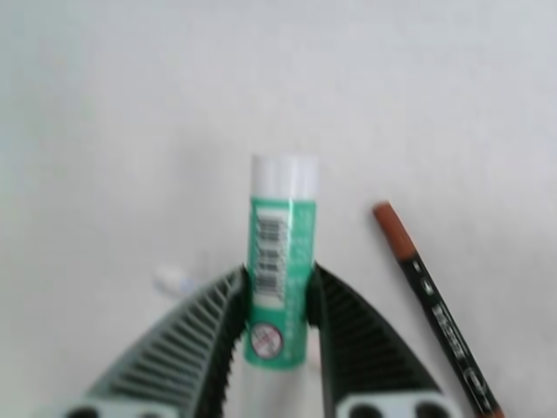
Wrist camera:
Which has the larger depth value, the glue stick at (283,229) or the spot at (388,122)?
the spot at (388,122)
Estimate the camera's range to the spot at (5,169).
0.225 m
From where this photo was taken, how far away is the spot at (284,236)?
0.123 m
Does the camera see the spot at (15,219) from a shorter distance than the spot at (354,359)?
no
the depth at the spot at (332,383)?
0.089 m
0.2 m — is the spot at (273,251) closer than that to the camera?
yes
